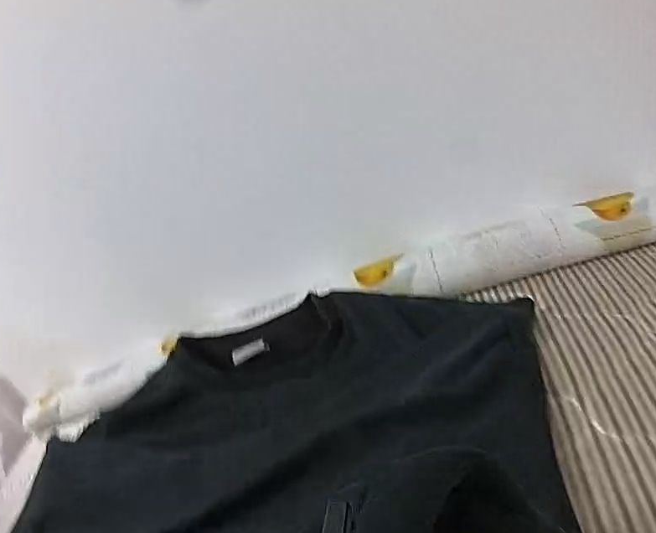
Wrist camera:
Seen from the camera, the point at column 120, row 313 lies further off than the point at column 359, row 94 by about 11.9 cm.
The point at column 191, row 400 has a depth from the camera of 50.4 cm.
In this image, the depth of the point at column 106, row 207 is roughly 53.1 cm.
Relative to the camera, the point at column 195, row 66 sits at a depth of 46.5 cm.
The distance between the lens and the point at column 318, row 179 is 49.3 cm.
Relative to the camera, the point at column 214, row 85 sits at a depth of 47.1 cm.
